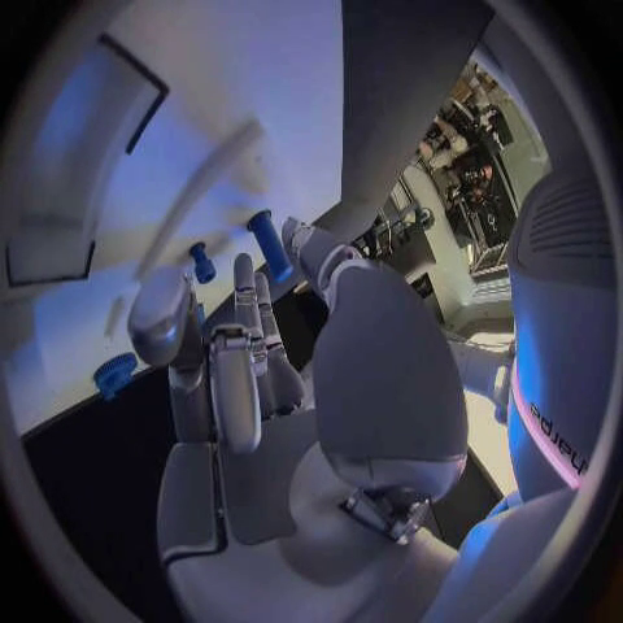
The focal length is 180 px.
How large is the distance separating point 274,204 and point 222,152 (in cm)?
6.7

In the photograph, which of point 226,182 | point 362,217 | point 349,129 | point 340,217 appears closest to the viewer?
point 226,182

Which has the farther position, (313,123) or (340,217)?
(340,217)

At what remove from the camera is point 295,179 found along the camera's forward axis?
0.118m

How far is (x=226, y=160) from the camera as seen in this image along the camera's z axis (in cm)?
6.8

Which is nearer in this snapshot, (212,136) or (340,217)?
(212,136)

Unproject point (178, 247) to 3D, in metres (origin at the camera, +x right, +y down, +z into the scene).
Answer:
(-0.079, -0.031, 0.088)

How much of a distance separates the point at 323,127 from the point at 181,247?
0.108 metres

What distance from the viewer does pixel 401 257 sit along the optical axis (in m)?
1.329

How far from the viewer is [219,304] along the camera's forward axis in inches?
10.02

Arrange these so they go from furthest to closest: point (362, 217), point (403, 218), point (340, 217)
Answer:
point (403, 218) > point (362, 217) > point (340, 217)

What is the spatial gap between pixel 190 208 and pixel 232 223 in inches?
1.51

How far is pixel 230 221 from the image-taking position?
106 millimetres

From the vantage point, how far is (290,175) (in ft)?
0.362

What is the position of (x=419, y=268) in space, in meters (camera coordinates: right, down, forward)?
(0.941, -0.284, 1.257)

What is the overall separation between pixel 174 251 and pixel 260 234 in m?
0.060

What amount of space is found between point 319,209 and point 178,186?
0.539 feet

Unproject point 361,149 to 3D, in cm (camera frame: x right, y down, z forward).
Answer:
(5.3, -12.4, 13.6)

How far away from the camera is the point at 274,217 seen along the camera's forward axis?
144 mm

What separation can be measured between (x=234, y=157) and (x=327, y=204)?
148 mm

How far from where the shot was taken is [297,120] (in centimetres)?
7.2

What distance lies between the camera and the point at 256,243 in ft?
0.532

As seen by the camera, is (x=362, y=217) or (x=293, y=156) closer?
(x=293, y=156)
